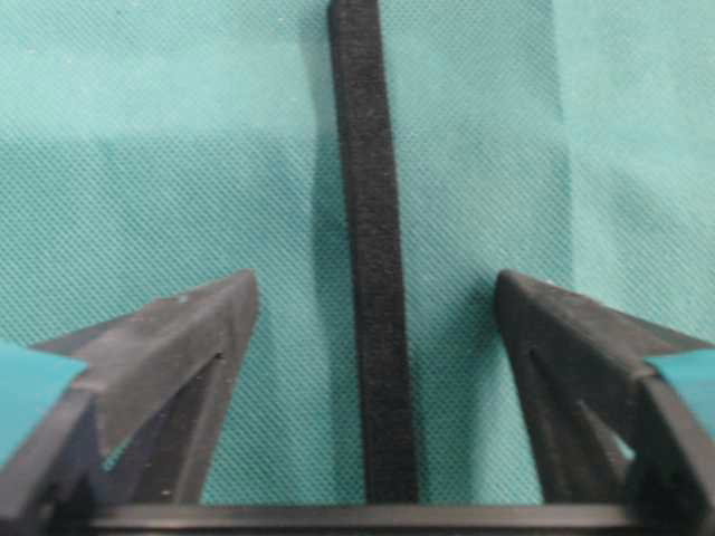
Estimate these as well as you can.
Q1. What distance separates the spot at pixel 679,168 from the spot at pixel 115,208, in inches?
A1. 5.1 in

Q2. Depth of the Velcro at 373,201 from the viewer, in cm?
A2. 15.0 cm

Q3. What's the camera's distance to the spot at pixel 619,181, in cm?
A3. 16.4 cm

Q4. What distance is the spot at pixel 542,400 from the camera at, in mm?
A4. 137 mm

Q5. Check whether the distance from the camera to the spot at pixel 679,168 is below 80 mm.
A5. No

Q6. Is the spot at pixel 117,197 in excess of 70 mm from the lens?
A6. Yes

